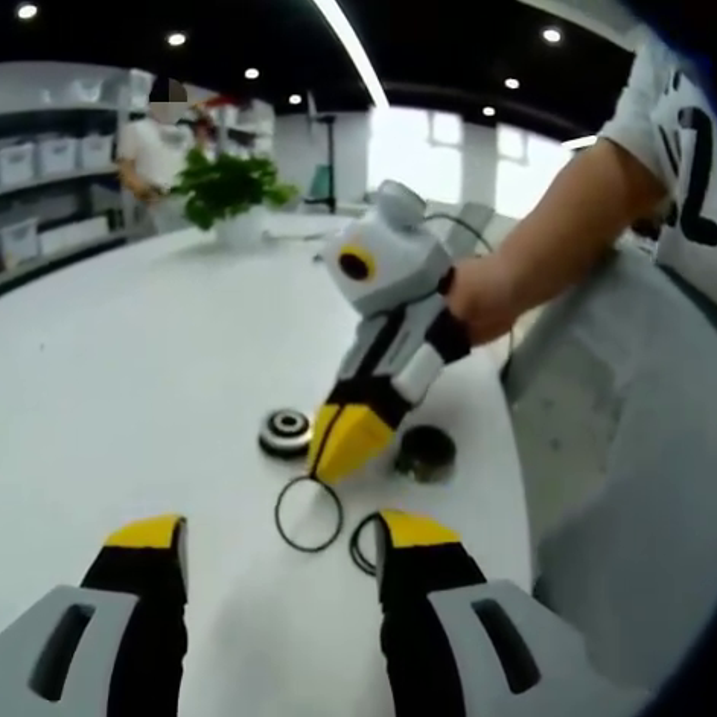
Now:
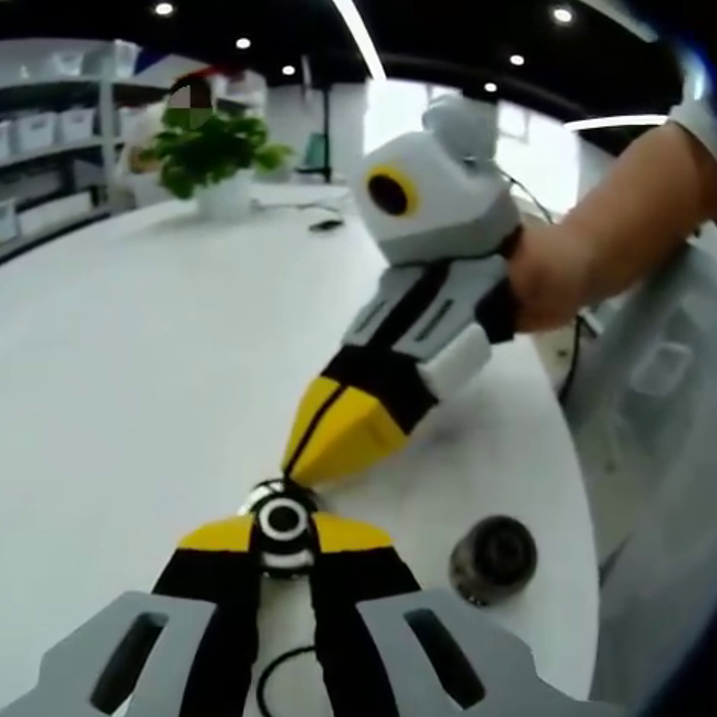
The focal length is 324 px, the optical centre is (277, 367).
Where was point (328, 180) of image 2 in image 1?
[332, 210]
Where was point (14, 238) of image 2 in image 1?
[35, 256]
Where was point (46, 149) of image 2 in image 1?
[67, 174]
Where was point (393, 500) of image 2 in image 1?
hidden
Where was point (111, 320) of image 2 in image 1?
[159, 325]
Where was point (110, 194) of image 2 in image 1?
[126, 219]
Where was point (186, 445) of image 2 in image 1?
[227, 396]
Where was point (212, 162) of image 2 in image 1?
[229, 198]
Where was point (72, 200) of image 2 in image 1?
[90, 223]
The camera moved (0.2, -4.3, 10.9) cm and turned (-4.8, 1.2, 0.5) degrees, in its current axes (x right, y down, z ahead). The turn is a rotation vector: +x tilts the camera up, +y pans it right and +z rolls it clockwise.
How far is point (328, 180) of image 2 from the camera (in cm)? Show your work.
Same point in image 1: (332, 210)
Lens distortion: too large to triangulate
Depth by eye: about 182.2 cm
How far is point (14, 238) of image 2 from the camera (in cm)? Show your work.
Same point in image 1: (35, 256)
Lens distortion: too large to triangulate
Depth by eye: about 148.6 cm
